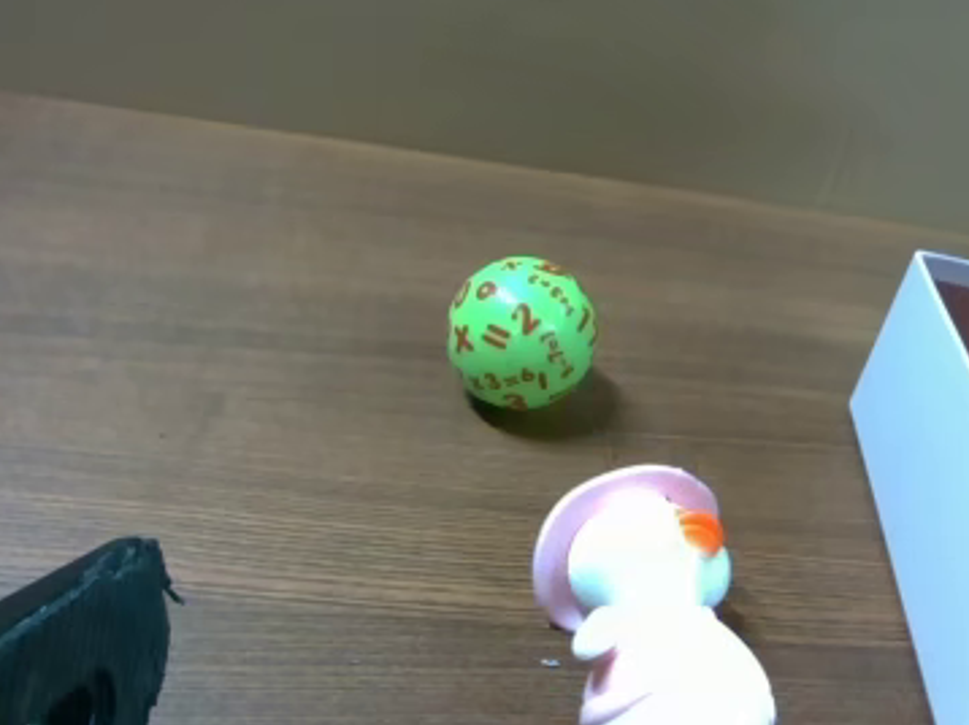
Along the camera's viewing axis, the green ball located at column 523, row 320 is 35.2 centimeters out.
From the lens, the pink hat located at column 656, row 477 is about 29.6 centimeters away.
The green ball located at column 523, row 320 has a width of 6.0 centimeters.
